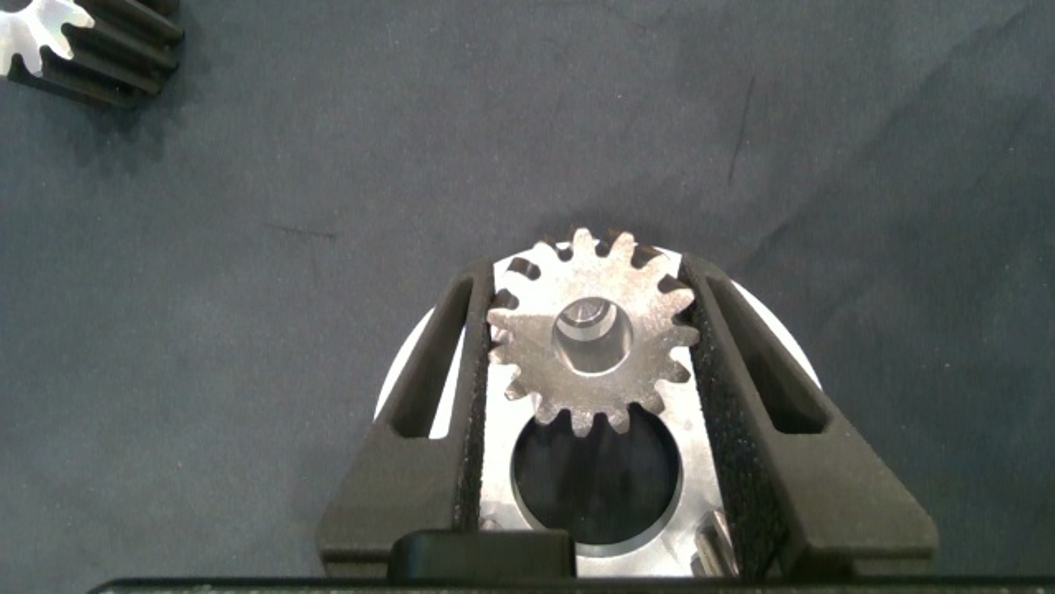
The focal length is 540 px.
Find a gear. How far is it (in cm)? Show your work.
Location: (572, 363)
Opposite edges: (580, 229), (601, 413)
Size in the image = sqrt((601 - 580)^2 + (413 - 229)^2) = 185 px
Physical size: about 3.7 cm
Depth = focal length * physical size / size in the image = 540 * 3.7 / 185 = 10.8 cm
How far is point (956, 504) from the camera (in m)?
0.155
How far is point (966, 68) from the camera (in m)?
0.151
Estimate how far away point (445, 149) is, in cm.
16.7
